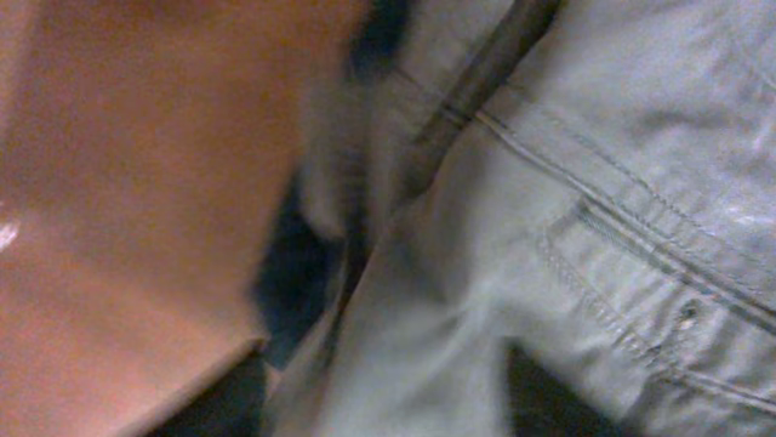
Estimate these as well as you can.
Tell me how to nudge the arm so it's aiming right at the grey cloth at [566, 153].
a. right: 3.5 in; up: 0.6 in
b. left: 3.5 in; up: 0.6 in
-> a.
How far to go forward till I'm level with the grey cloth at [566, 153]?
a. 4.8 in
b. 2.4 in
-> a.
